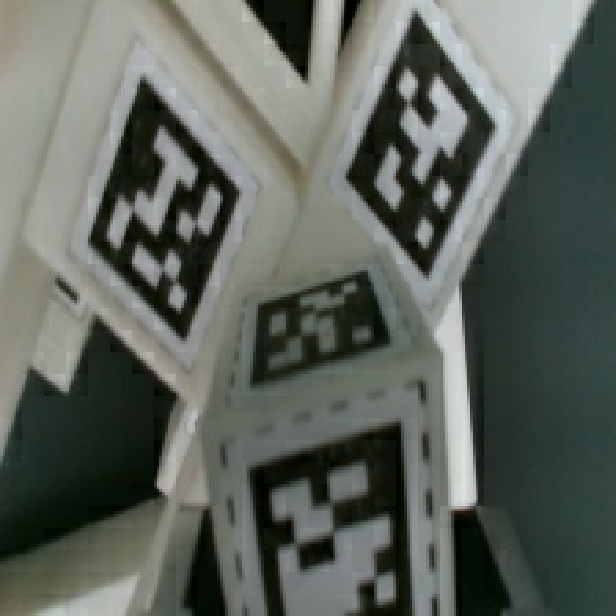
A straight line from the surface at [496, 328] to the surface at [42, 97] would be 17.8 cm long.
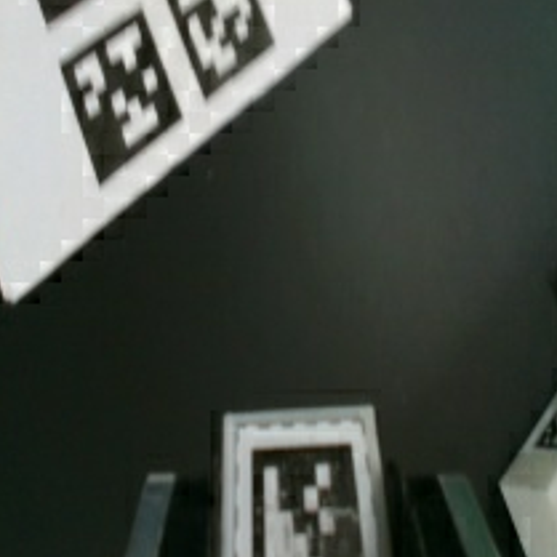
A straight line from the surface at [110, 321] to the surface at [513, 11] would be 27.3 cm long.
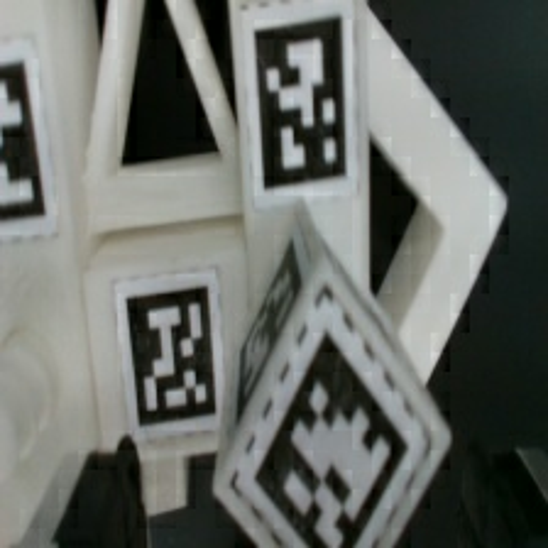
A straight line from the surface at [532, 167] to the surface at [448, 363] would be 6.9 cm long.
